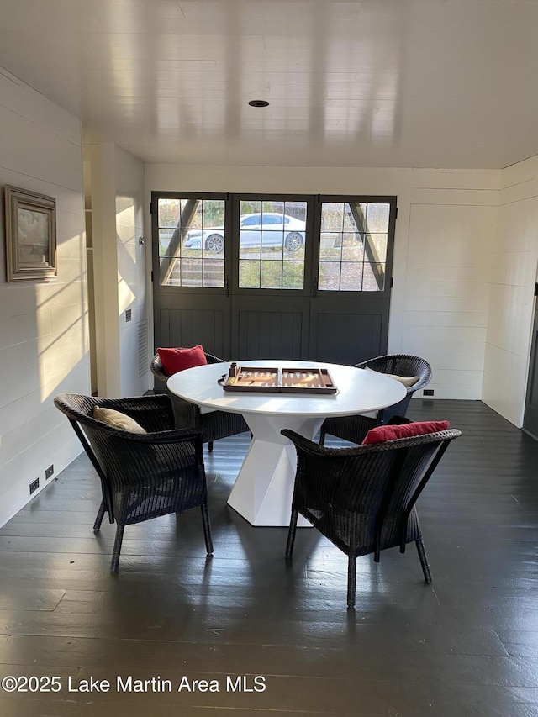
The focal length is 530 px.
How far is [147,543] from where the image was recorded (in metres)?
2.77

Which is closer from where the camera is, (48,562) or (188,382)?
(48,562)

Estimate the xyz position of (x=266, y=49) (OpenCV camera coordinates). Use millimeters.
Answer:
(-10, -1456, 2482)

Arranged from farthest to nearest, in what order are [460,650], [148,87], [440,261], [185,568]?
[440,261], [148,87], [185,568], [460,650]

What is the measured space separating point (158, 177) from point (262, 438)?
3812 millimetres

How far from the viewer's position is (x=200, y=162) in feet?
18.2

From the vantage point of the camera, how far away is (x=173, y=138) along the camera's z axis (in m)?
4.43

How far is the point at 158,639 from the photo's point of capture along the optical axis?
2.07 metres

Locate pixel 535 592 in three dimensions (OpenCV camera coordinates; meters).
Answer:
(1.23, 1.08, 2.45)

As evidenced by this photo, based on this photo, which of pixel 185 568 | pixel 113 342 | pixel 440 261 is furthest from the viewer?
pixel 440 261

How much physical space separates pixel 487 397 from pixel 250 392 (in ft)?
12.7

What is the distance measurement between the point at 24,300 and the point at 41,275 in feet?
0.79

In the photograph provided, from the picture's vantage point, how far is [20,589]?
2361mm

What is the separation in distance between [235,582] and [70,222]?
8.91 ft

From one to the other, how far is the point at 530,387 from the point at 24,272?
4.28m

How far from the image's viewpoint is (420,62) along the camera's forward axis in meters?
2.60

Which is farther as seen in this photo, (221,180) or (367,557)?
(221,180)

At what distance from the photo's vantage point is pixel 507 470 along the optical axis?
392 cm

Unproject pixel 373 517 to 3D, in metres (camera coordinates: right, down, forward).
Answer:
(0.45, 0.68, 2.25)

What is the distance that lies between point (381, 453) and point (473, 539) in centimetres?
120

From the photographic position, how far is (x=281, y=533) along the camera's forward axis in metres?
2.91

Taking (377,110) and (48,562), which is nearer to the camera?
(48,562)

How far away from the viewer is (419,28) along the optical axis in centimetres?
222
